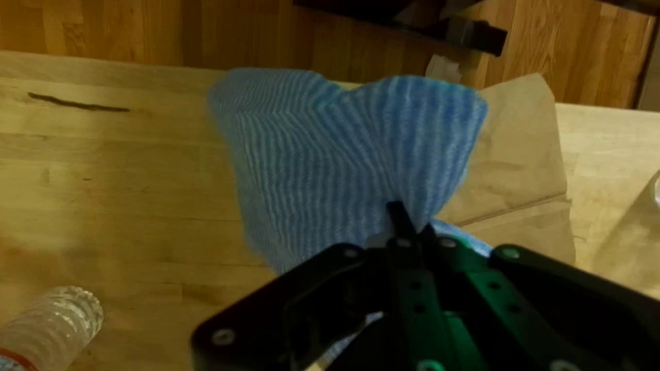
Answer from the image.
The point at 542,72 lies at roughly 124 centimetres from the camera.
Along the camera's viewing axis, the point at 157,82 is 33 centimetres out.
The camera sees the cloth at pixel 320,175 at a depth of 18 centimetres.
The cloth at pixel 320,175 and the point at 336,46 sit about 109 centimetres from each other.
